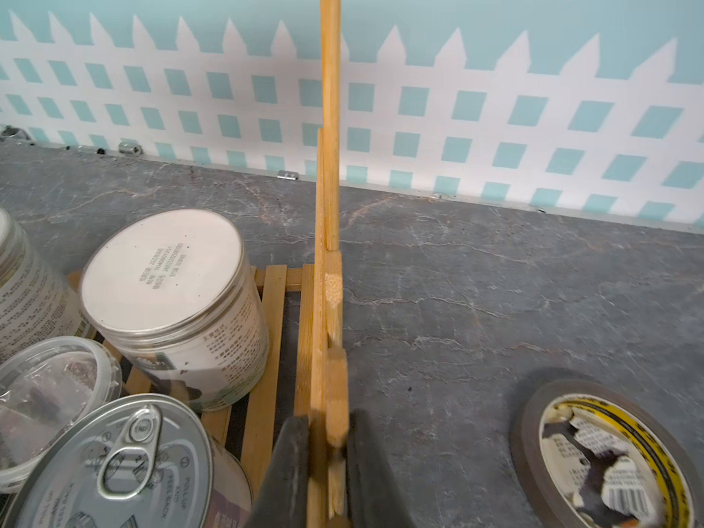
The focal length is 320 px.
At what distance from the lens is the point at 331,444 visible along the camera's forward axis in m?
0.08

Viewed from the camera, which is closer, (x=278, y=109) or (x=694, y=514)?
(x=694, y=514)

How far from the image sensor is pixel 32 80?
42.9cm

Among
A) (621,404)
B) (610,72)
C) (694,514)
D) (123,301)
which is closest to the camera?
(123,301)

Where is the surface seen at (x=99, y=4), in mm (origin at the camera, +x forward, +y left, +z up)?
(349, 297, 285)

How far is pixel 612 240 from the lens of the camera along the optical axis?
0.37m

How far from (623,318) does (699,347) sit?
0.178ft

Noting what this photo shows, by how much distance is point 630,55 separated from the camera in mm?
315

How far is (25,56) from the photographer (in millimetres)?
405

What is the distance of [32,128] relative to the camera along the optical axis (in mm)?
487

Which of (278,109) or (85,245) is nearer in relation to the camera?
(85,245)

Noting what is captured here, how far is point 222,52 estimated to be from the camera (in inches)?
14.44

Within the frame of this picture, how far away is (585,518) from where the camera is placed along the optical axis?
20.0 cm

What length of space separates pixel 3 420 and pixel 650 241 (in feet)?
1.80

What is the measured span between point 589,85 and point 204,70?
1.401ft

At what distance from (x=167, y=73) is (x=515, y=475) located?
527 mm

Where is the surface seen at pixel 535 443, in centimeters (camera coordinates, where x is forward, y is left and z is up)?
(21.9, -11.7, -10.8)
